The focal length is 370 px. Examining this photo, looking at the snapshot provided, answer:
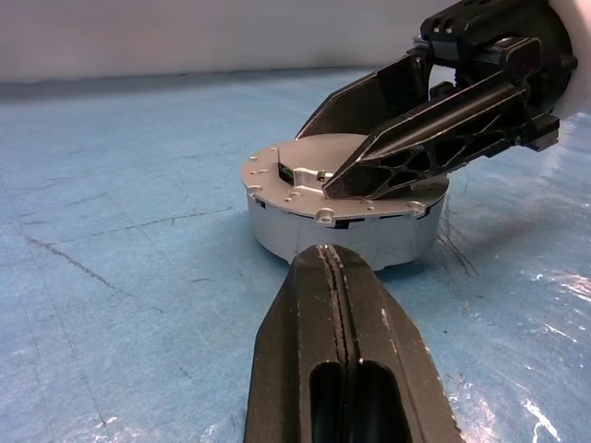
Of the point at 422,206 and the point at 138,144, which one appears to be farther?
the point at 138,144

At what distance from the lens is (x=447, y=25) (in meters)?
0.14

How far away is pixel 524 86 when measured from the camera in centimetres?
12.6

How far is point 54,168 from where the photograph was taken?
251 mm

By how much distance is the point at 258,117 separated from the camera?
1.242 ft

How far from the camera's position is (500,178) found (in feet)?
0.91

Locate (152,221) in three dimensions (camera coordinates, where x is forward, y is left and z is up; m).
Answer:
(0.200, 0.077, 0.001)

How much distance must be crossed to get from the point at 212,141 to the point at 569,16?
9.76 inches

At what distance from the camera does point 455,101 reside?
0.423 ft

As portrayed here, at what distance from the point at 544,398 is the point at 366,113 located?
143mm

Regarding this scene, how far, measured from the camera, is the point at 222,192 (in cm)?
23.3

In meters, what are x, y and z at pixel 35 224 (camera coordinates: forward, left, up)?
(0.190, 0.135, -0.001)

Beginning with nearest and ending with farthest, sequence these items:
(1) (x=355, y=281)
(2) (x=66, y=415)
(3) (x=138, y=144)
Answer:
(1) (x=355, y=281)
(2) (x=66, y=415)
(3) (x=138, y=144)

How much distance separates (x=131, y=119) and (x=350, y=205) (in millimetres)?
291

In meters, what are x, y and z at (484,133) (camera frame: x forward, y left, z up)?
(0.128, -0.068, 0.032)

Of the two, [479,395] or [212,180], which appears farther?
[212,180]

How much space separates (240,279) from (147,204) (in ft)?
0.29

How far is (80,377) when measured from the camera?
0.12 m

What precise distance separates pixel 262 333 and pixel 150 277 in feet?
0.36

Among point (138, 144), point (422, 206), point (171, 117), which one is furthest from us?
point (171, 117)

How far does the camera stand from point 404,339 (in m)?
0.07

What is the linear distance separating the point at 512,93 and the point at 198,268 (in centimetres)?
14.4

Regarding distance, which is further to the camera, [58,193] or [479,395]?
[58,193]
